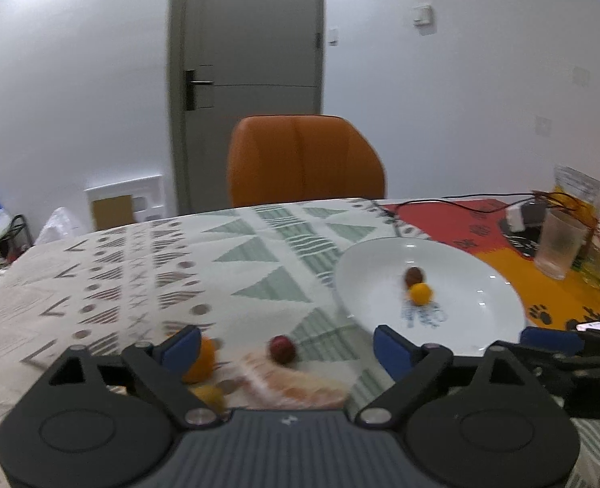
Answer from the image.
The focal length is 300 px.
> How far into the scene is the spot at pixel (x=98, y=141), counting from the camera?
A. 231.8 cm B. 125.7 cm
B. 125.7 cm
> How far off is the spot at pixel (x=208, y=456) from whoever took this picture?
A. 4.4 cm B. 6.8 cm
A. 4.4 cm
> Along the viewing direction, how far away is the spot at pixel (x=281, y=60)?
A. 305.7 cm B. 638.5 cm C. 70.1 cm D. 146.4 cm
D. 146.4 cm
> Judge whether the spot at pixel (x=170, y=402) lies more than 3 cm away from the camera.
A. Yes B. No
A. Yes
